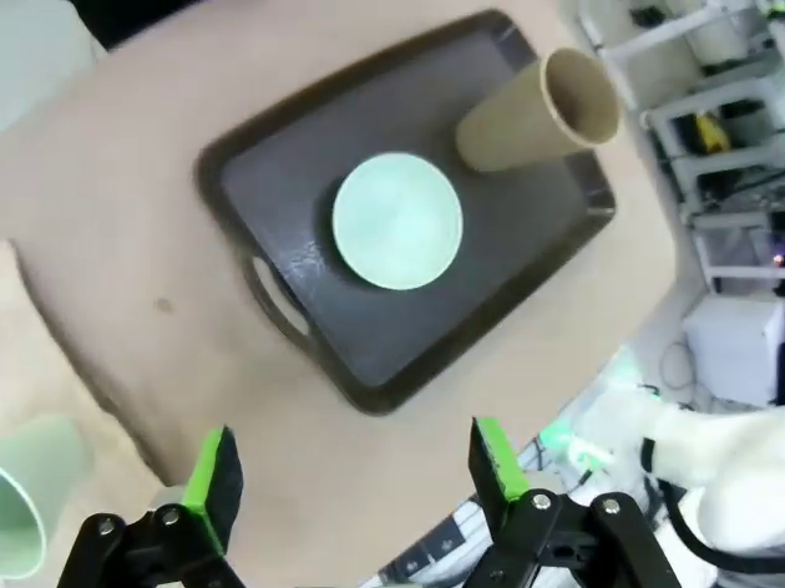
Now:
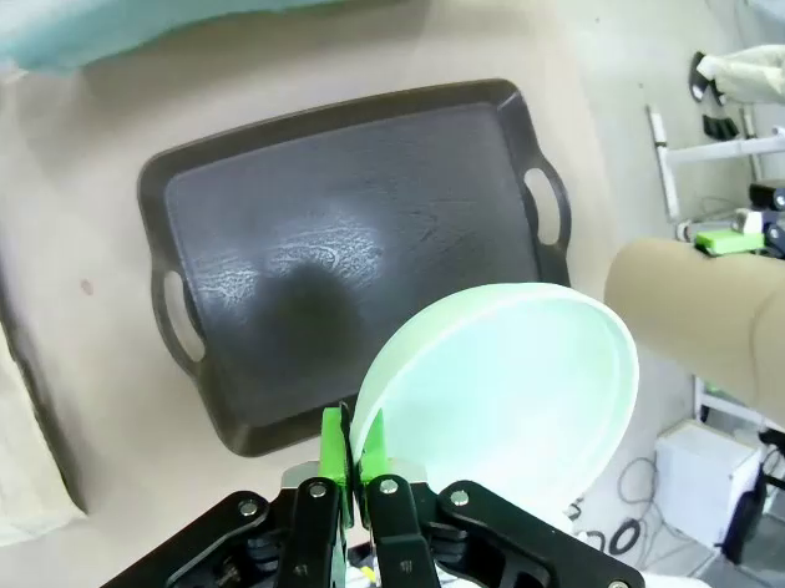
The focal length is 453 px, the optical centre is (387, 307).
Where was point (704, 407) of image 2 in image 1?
[715, 279]
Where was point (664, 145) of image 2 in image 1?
[602, 46]
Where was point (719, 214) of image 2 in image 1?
[672, 96]
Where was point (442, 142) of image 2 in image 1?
[458, 75]
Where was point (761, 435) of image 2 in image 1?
[776, 290]
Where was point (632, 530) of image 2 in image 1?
hidden
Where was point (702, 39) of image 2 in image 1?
out of view
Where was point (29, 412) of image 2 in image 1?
[138, 459]
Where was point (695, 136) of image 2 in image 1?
[627, 30]
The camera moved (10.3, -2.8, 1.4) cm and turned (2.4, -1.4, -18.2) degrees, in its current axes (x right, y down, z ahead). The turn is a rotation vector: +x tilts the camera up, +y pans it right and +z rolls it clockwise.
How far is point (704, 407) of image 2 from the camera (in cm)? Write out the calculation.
Same point in image 1: (715, 279)
Lens distortion: too large to triangulate
Estimated depth: about 191.3 cm
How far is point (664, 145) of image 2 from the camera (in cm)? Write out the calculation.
Same point in image 1: (602, 46)
Lens distortion: too large to triangulate
Estimated depth: about 162.4 cm
